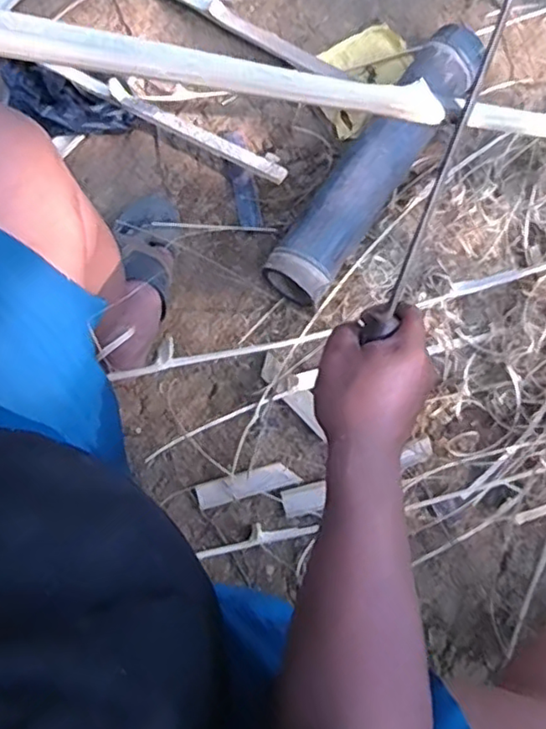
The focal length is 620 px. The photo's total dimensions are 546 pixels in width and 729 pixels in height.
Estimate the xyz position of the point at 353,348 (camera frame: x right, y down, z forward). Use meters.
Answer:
(0.058, -0.012, 0.448)

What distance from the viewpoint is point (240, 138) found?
99.6cm

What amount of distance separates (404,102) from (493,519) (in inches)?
24.34

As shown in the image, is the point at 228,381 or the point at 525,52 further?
the point at 525,52

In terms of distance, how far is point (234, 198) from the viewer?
964 mm

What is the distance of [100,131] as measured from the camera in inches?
38.72

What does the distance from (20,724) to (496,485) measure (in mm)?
732

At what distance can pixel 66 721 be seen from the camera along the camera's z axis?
0.744 ft

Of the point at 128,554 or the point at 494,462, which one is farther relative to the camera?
the point at 494,462

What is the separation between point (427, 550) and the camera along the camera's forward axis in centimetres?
82.5

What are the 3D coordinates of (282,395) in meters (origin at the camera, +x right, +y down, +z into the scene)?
(0.014, 0.044, 0.880)

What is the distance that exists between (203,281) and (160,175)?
19.2 centimetres

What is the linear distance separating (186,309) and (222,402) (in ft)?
0.51

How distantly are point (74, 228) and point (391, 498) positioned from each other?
0.33m

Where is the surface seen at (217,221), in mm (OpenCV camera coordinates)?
(-86, -219, 952)

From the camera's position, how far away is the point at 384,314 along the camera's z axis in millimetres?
464

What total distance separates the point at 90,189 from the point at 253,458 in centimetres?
50.0

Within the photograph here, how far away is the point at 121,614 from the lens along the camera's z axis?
1.014 feet

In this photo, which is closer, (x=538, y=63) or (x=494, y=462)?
(x=494, y=462)

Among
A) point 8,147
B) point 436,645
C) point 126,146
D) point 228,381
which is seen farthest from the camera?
point 126,146

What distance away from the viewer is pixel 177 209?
962mm

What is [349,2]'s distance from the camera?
3.426 ft

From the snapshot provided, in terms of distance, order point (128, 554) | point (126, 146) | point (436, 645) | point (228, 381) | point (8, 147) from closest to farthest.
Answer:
point (128, 554) < point (8, 147) < point (436, 645) < point (228, 381) < point (126, 146)
